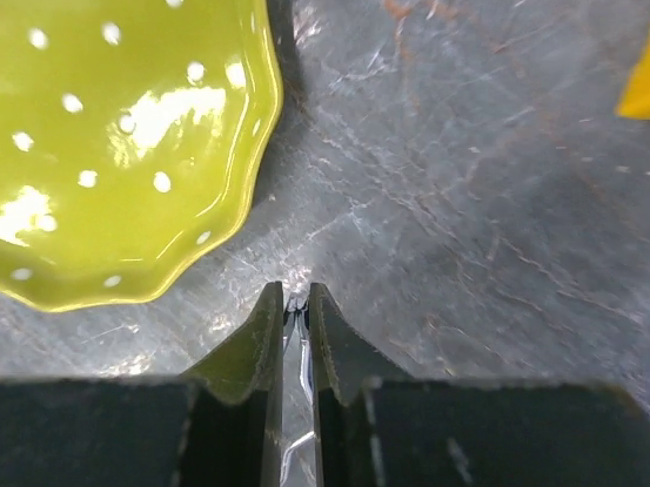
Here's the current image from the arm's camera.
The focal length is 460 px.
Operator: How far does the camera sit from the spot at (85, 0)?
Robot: ~6.8 inches
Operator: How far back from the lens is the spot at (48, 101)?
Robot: ~7.3 inches
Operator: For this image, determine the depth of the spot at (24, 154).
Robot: ~7.6 inches
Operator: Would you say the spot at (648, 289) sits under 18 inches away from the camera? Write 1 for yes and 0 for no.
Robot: 1
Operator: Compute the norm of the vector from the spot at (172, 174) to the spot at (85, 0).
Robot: ~3.0 inches
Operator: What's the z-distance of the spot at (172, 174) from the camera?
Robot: ~7.4 inches
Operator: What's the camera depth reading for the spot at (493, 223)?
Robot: ~7.3 inches
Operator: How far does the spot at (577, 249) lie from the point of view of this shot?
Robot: ~7.2 inches
